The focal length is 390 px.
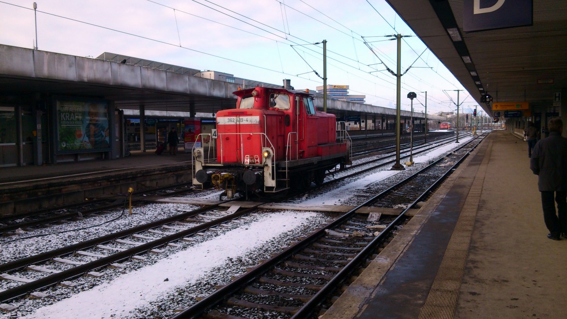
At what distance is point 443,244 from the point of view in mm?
5984

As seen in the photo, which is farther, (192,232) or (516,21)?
(192,232)

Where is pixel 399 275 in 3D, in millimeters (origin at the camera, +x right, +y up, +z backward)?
(1404, -1407, -4762)

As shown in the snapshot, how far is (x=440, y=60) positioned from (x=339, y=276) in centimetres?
1468

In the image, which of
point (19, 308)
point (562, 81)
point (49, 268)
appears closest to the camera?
point (19, 308)

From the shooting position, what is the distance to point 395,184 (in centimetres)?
1320

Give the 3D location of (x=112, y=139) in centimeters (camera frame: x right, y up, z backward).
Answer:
(-807, 93, -1845)

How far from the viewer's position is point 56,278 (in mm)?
5301

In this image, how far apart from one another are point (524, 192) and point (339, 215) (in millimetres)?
5108

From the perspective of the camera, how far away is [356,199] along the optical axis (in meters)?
10.9

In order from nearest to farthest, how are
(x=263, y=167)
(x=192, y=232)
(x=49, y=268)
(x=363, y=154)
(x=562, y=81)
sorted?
1. (x=49, y=268)
2. (x=192, y=232)
3. (x=263, y=167)
4. (x=562, y=81)
5. (x=363, y=154)

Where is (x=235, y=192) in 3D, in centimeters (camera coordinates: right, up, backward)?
(-127, -85, -1024)

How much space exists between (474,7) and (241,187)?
6487 mm

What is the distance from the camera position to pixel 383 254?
5.66 meters

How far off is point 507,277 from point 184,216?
660 centimetres

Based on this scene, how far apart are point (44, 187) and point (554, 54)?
1764cm

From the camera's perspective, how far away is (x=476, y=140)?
164 feet

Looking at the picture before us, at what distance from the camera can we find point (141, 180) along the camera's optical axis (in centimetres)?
1395

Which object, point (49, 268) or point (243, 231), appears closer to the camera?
point (49, 268)

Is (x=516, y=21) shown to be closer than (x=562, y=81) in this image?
Yes

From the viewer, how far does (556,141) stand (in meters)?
5.71

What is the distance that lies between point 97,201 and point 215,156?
360 cm

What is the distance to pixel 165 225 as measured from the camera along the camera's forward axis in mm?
8344
